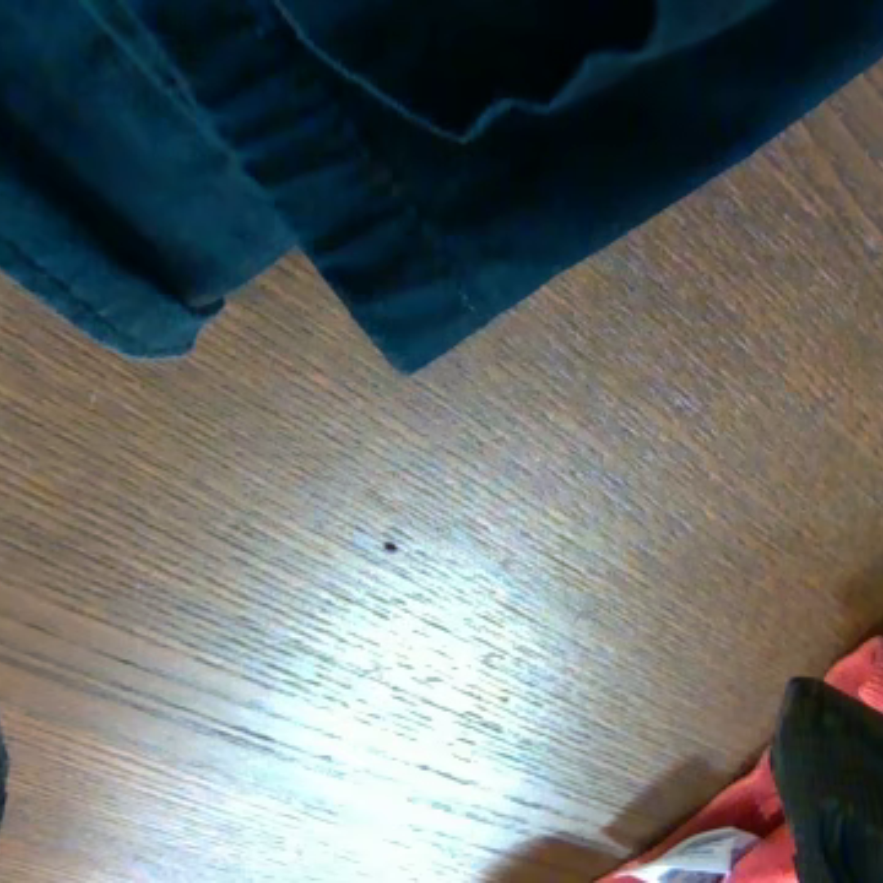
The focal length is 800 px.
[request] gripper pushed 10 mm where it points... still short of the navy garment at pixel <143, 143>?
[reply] Yes.
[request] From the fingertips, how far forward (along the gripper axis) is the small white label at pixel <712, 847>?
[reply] About 7.8 cm.
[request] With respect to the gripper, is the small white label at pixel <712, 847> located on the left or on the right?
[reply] Right.
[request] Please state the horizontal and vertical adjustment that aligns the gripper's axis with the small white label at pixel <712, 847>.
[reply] Right 8.9 cm, then down 12.6 cm.
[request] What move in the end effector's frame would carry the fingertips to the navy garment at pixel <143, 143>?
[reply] Left 2.8 cm, then up 6.3 cm, then forward 2.5 cm.
